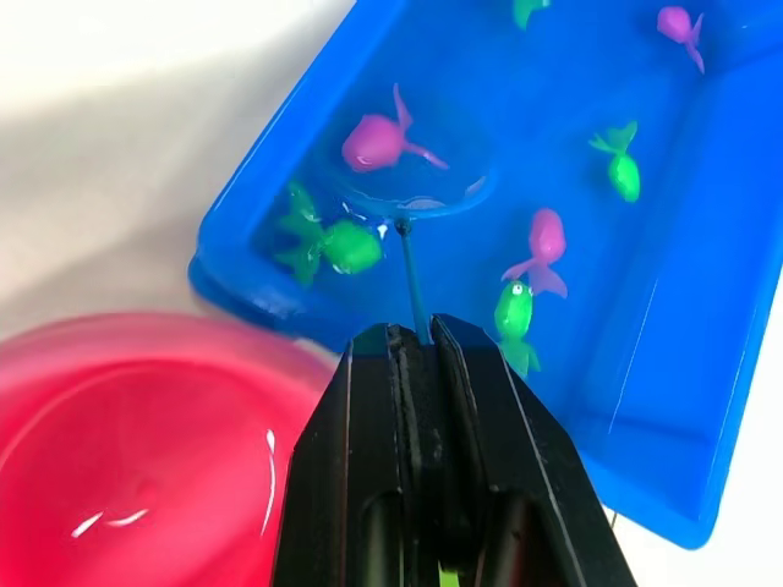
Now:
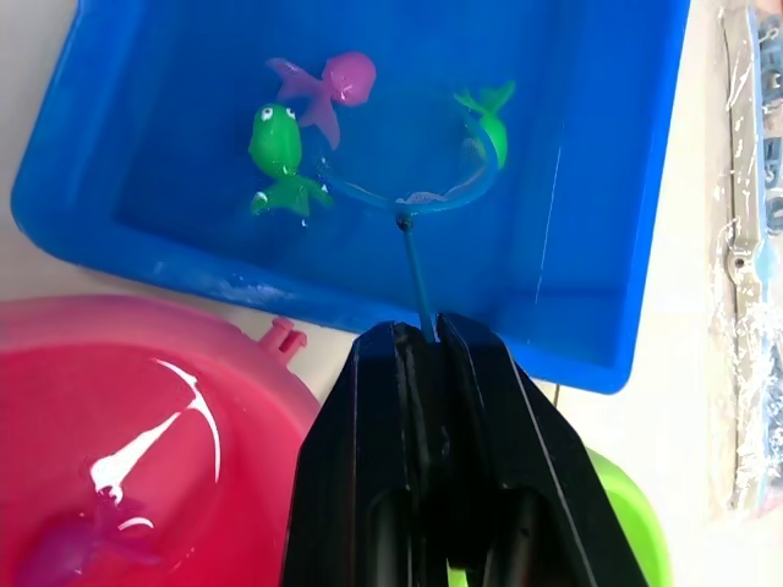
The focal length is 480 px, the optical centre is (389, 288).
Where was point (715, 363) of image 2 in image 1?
out of view
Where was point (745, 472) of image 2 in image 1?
out of view
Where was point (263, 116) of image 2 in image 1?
moved
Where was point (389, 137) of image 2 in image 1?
[496, 228]
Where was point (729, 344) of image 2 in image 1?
out of view
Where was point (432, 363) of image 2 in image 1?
on the gripper
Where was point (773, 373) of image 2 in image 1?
out of view
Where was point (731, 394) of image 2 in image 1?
out of view
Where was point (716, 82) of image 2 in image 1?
out of view
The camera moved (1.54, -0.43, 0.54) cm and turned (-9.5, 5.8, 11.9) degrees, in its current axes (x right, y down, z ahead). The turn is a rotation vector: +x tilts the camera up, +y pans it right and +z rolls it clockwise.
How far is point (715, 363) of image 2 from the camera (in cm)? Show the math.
In image 1: out of view, so can't triangulate
Estimated depth: about 34.4 cm
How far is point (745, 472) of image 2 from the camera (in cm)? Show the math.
In image 1: out of view, so can't triangulate
Estimated depth: about 36.0 cm
